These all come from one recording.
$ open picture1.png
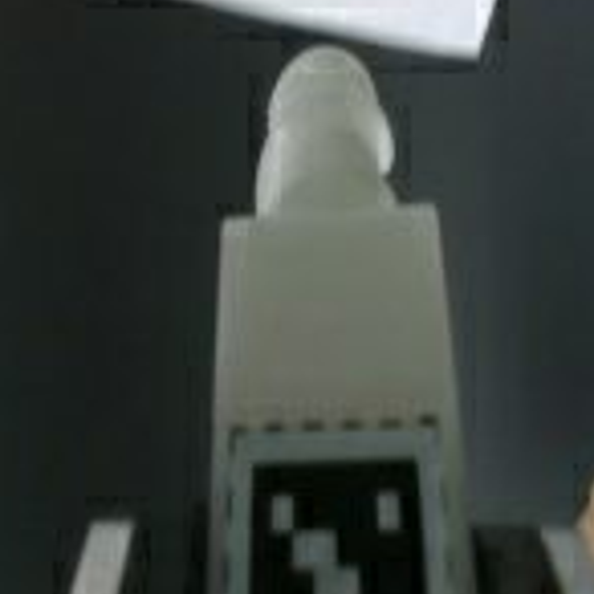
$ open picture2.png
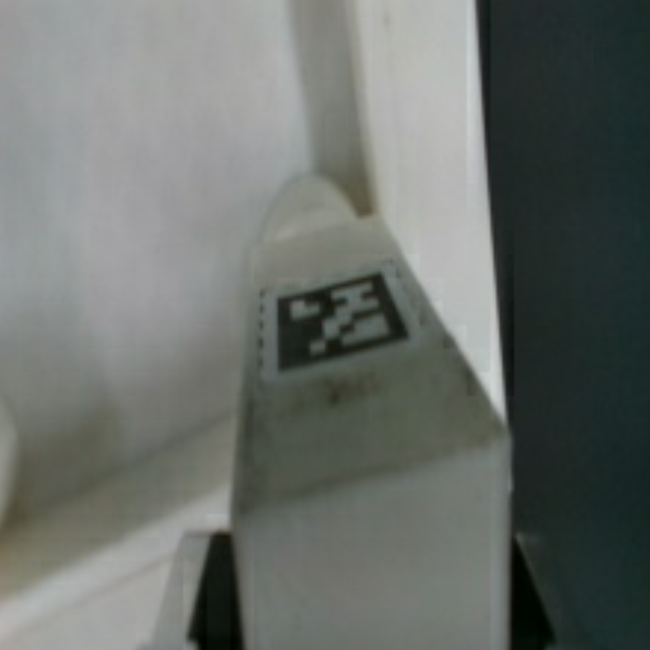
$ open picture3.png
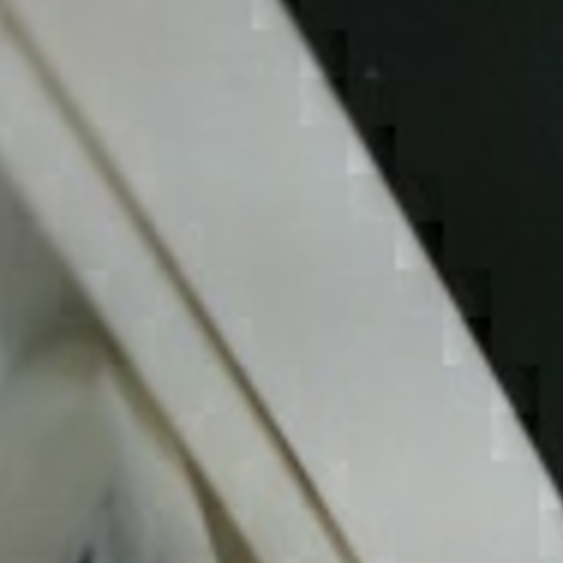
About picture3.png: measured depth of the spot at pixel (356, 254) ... 11.5 cm
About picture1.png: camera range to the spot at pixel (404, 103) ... 24.2 cm
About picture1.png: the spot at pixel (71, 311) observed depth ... 28.3 cm
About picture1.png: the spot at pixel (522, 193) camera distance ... 26.6 cm
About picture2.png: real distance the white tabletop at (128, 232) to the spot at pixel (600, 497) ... 17.1 cm
